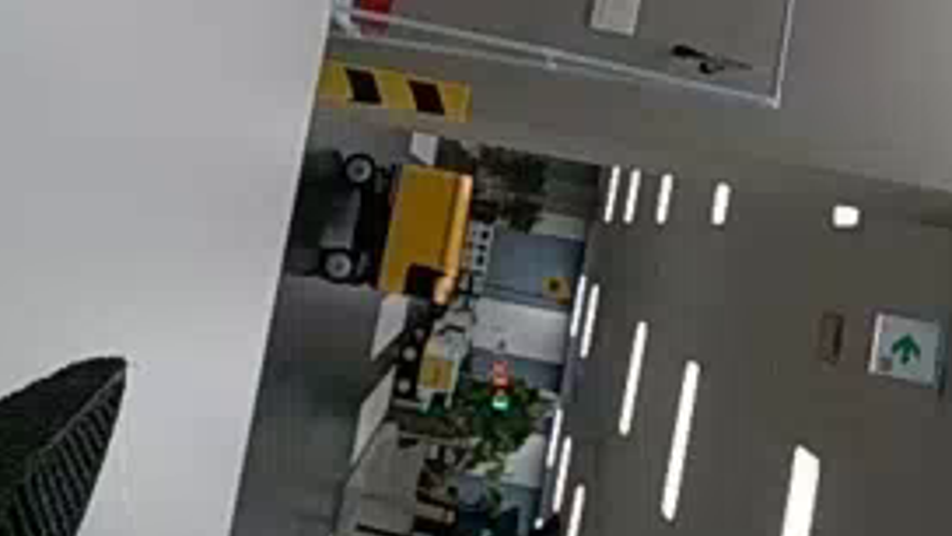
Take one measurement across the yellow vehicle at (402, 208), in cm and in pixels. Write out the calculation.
Physical size ≈ 69.5 cm
Edges: (385, 288), (412, 165)
Size in pixels = √((412 − 385)² + (288 − 165)²) = 126 px
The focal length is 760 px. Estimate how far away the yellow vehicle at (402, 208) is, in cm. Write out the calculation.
Depth = focal length × physical size / size in pixels = 760 × 69.5 / 126 = 419.2 cm
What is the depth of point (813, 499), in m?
3.711
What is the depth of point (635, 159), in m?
2.496
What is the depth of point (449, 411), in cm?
923.1
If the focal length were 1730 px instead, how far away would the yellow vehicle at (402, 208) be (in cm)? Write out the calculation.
Depth = focal length × physical size / size in pixels = 1730 × 69.5 / 126 = 954.2 cm
